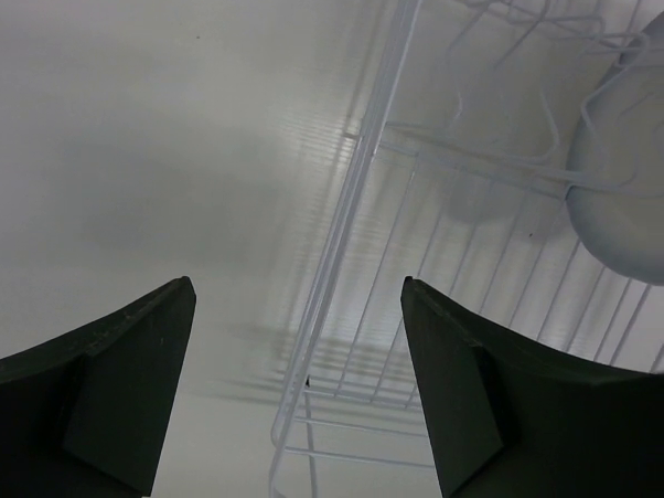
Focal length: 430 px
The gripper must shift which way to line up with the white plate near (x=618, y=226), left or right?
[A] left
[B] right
B
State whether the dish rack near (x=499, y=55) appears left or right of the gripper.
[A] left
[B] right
B
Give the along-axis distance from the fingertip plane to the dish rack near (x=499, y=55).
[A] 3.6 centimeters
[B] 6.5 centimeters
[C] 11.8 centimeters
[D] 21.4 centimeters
D
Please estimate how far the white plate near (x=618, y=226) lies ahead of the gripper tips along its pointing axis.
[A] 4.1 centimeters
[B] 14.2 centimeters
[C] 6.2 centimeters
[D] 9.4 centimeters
D
